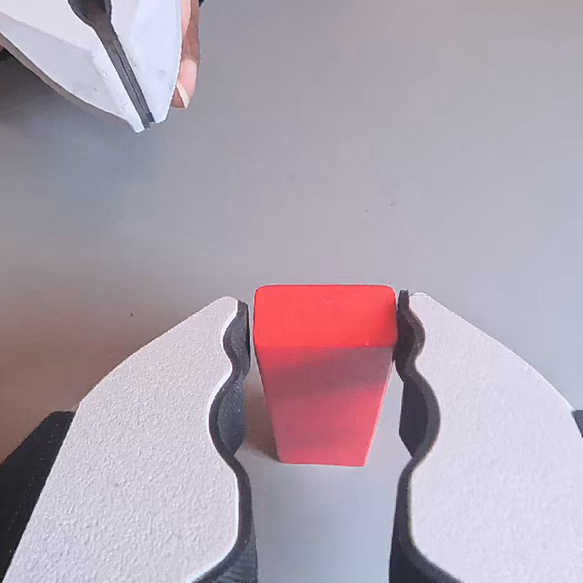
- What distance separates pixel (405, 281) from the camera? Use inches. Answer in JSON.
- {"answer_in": 9.2}
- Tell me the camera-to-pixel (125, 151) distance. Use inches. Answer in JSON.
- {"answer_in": 10.6}
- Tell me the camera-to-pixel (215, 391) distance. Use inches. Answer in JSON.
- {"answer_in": 3.8}
